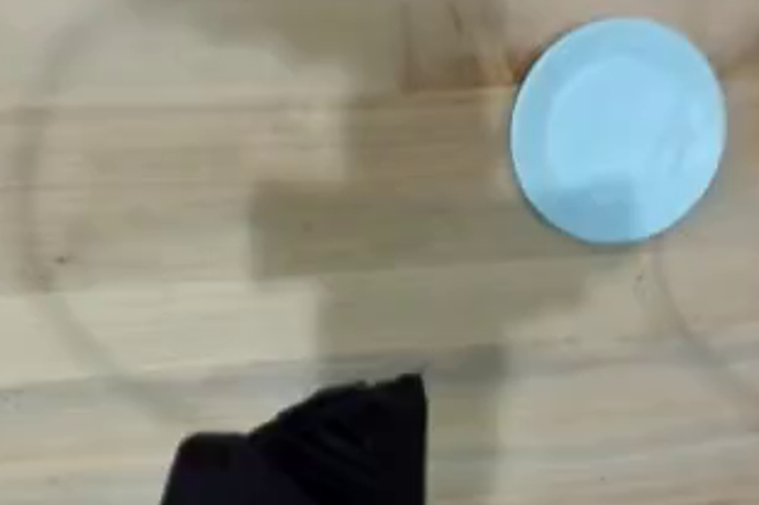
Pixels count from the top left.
Determine whether the light blue plate is wider than 9 inches.
no
From the camera, how far is the light blue plate? Roughly is fine.
roughly 18 inches
